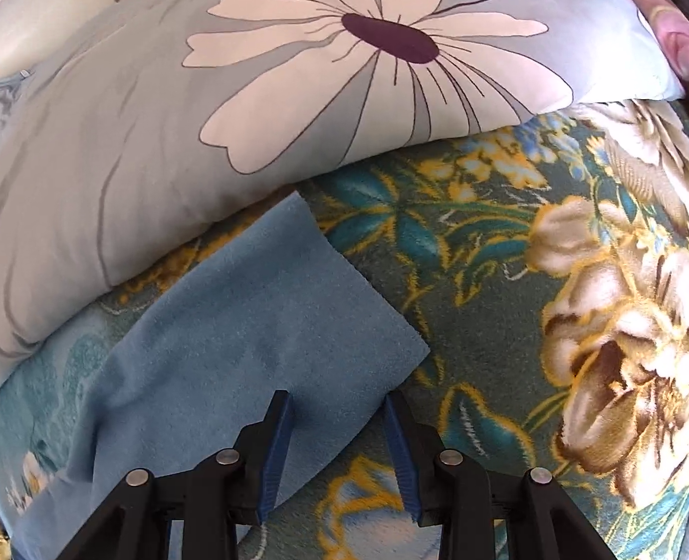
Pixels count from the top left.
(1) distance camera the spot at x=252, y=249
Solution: 5.3 in.
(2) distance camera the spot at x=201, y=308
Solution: 5.2 in.
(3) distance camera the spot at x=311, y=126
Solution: 4.9 in.
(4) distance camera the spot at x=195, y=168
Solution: 4.8 in.
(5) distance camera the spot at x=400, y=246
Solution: 5.5 in.
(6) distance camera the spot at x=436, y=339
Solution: 5.0 in.
